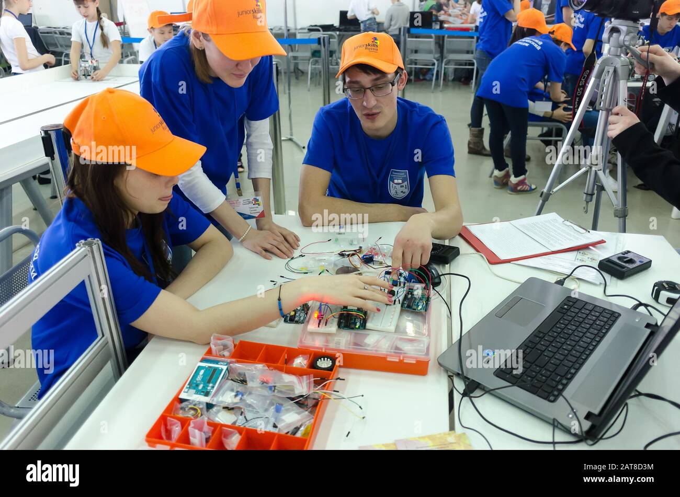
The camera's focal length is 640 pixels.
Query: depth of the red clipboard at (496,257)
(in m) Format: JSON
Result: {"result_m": 1.483}
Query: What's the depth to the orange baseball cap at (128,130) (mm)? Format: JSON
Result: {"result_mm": 1136}
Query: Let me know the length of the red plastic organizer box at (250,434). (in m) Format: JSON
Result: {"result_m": 0.330}
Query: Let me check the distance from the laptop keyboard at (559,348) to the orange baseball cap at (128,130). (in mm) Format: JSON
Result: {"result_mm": 861}
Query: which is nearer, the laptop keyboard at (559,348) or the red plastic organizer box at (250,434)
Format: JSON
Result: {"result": "red plastic organizer box"}
